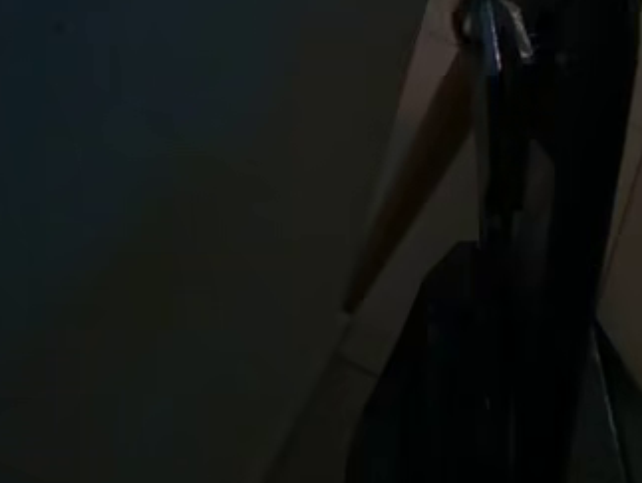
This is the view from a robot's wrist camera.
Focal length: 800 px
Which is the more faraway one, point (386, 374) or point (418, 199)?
point (418, 199)
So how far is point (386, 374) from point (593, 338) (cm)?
2.2 centimetres
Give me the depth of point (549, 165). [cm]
6.9 centimetres
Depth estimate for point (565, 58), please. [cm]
6.7 centimetres
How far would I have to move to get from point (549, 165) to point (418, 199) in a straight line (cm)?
60.9 centimetres
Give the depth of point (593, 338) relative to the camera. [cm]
7.7 centimetres
